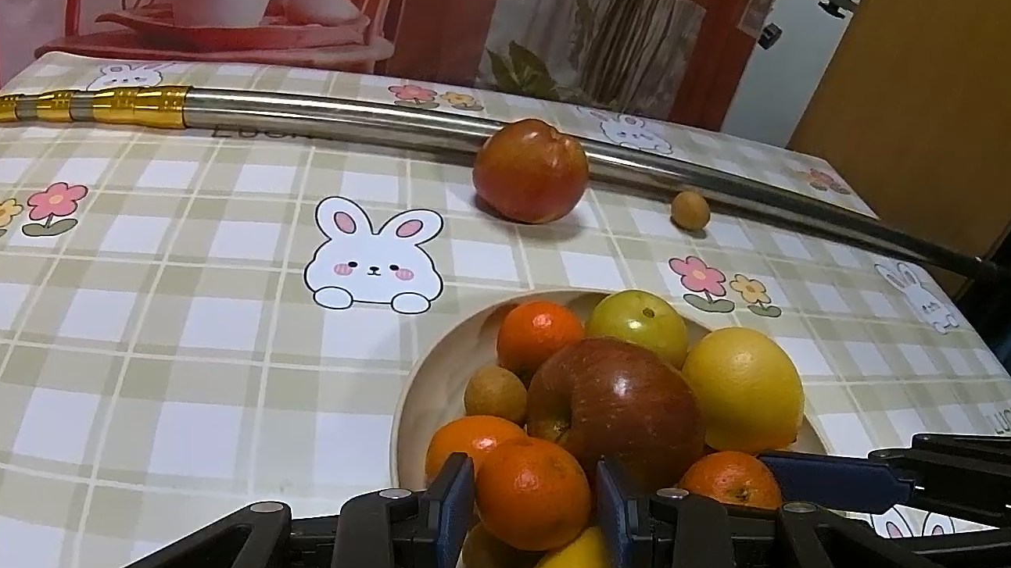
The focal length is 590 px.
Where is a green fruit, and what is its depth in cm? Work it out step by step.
Location: (636, 317)
Edge pixels: (596, 306), (688, 339)
Size in pixels = √((688 − 596)² + (339 − 306)²) = 98 px
Actual size ≈ 4.4 cm
Distance from the camera = focal length × actual size ÷ size in pixels = 590 × 4.4 ÷ 98 = 26.5 cm
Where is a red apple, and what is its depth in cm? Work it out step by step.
Location: (532, 169)
Edge pixels: (483, 147), (580, 198)
Size in pixels = √((580 − 483)² + (198 − 147)²) = 110 px
Actual size ≈ 6.5 cm
Distance from the camera = focal length × actual size ÷ size in pixels = 590 × 6.5 ÷ 110 = 34.9 cm
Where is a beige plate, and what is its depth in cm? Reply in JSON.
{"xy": [432, 398], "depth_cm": 21.9}
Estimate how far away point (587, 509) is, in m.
0.161
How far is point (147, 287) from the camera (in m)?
0.236
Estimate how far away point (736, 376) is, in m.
0.230
